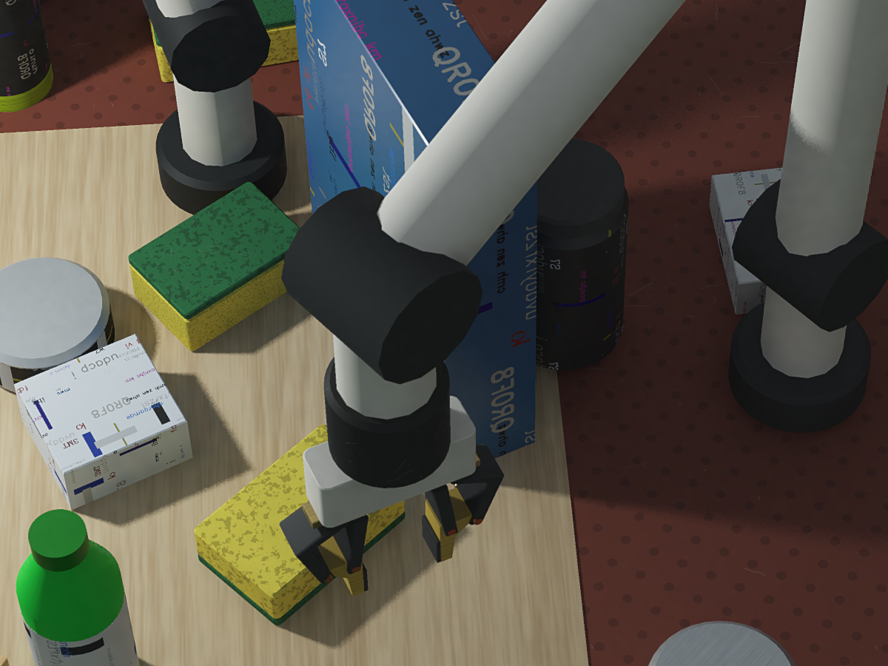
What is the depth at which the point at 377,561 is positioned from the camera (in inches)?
63.40

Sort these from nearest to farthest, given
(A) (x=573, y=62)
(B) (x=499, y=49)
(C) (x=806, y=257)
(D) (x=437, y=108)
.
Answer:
(A) (x=573, y=62) < (D) (x=437, y=108) < (C) (x=806, y=257) < (B) (x=499, y=49)

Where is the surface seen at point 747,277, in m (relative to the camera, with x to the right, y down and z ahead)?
(0.183, -0.033, 1.695)

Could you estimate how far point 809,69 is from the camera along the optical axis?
57.41 inches

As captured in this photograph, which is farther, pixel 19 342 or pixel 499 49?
pixel 499 49

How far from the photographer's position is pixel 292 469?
161.3cm

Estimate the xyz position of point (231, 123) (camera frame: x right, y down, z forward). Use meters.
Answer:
(-0.130, -0.128, 1.725)

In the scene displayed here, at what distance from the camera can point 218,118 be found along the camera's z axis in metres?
1.718

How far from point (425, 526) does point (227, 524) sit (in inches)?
6.86

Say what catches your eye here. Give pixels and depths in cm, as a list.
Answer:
- box [103, 421]: 162.9 cm
- can [49, 317]: 168.0 cm

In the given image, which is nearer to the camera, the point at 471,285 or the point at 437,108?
the point at 471,285

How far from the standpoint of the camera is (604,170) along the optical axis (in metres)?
1.605

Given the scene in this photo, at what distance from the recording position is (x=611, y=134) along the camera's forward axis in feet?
5.938

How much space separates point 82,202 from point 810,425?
0.483 m

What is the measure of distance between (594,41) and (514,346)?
0.353m

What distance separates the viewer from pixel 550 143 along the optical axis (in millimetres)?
1264

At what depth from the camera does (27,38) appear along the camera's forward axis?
5.877ft

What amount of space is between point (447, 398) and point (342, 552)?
13.2cm
